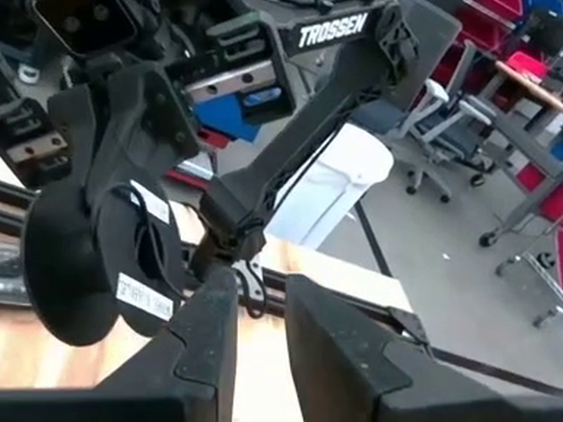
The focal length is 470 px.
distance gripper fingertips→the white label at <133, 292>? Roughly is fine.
Around 10 cm
